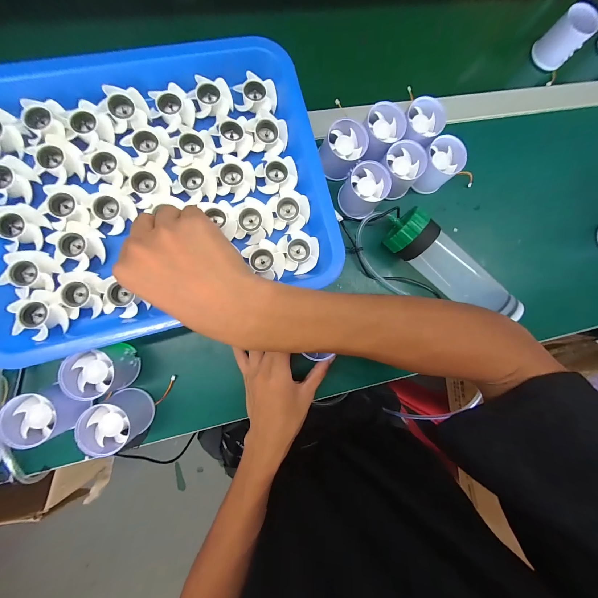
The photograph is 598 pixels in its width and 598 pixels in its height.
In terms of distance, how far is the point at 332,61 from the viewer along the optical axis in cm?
97.7

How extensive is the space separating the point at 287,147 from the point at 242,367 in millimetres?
257

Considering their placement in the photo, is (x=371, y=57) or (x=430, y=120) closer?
(x=430, y=120)

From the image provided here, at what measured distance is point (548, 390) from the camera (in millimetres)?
185

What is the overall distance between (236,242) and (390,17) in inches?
43.15

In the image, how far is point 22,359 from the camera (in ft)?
0.70

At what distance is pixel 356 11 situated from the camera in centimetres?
86.0

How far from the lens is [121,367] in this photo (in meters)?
0.27

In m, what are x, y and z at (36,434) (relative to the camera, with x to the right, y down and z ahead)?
(-0.271, 0.140, 0.263)

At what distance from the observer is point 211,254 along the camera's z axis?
169 mm

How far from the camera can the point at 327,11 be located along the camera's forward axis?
2.885 feet

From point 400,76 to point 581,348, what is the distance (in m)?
1.03

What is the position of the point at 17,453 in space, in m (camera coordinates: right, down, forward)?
(-0.294, 0.162, 0.266)

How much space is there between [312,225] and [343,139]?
0.446 feet

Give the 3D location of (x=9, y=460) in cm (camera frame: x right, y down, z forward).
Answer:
(-29.9, 16.6, 26.3)

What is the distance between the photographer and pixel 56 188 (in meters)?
0.24

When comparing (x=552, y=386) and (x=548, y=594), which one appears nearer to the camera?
(x=548, y=594)

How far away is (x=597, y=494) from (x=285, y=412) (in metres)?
0.23

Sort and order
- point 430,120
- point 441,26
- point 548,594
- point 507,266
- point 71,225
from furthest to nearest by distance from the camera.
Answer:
point 441,26
point 507,266
point 430,120
point 71,225
point 548,594

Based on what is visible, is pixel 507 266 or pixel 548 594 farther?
pixel 507 266

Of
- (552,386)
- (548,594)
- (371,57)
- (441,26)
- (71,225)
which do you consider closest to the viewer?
(548,594)

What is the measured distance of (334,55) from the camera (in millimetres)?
966

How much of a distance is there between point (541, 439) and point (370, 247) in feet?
0.89
